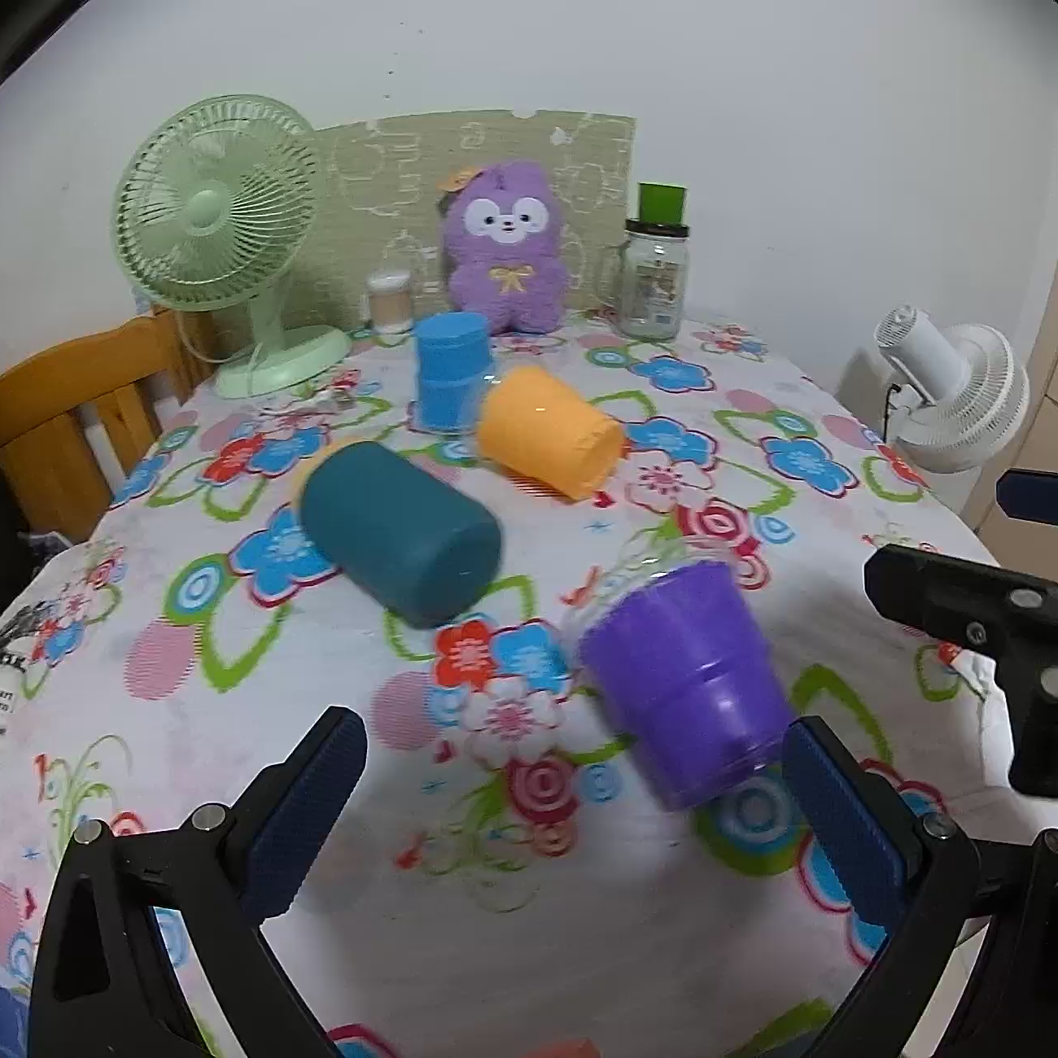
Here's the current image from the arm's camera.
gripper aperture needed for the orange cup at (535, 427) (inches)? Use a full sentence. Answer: The width across the orange cup at (535, 427) works out to 2.3 in.
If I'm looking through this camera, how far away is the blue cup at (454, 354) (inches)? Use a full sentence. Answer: From the viewpoint of this photo, the blue cup at (454, 354) is 12.3 in away.
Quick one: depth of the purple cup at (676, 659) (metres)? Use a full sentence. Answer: The camera is separated from the purple cup at (676, 659) by 0.153 m.
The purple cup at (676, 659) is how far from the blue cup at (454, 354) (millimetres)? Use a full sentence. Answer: The estimated distance from the purple cup at (676, 659) to the blue cup at (454, 354) is 261 mm.
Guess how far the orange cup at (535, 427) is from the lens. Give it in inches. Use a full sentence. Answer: The z-distance from the camera to the orange cup at (535, 427) is 10.9 in.
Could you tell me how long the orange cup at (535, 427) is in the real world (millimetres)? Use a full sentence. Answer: The actual length of the orange cup at (535, 427) is close to 88 mm.
